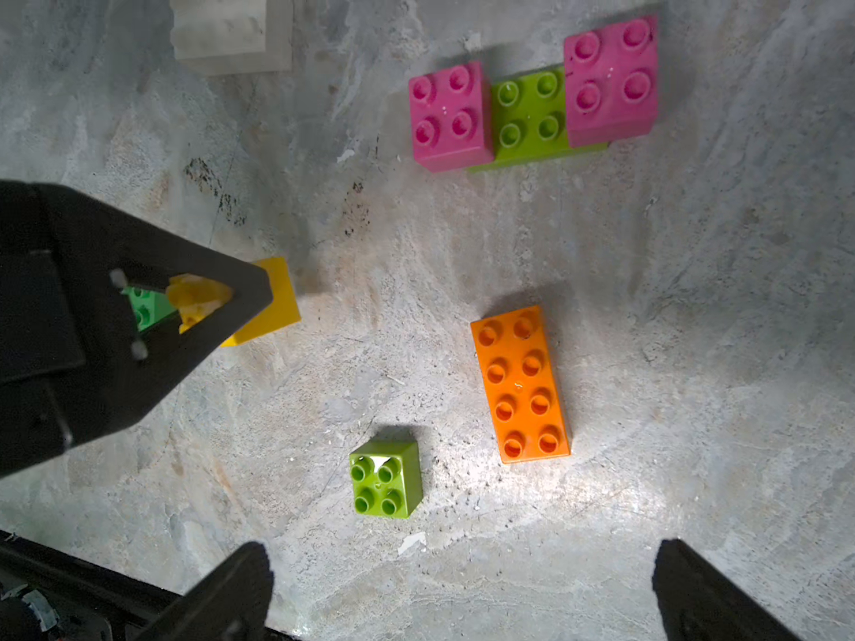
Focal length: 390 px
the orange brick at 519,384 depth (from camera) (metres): 0.177
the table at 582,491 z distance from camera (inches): 7.6
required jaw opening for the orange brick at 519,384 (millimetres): 32
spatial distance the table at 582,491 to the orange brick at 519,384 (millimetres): 63
